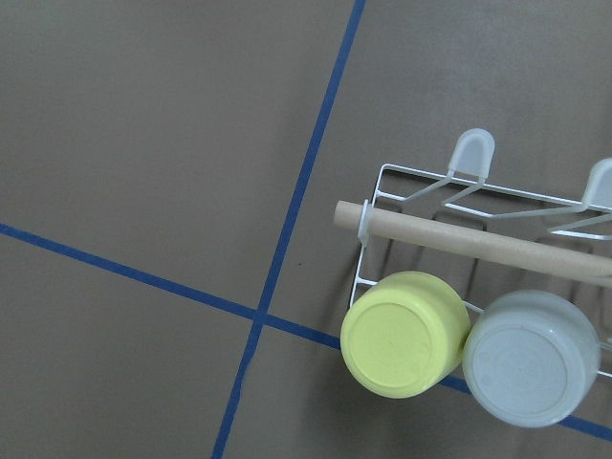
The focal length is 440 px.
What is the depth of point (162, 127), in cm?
43.6
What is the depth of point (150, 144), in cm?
43.6
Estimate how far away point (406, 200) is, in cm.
38.1
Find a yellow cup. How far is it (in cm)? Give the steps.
Position in the image: (404, 332)
Edges: (369, 289), (440, 379)
Span in pixels = sqrt((440 - 369)^2 + (379 - 289)^2) = 115 px
Actual span: about 5.8 cm
Distance from the camera = focal length * actual span / span in pixels = 440 * 5.8 / 115 = 22.2 cm
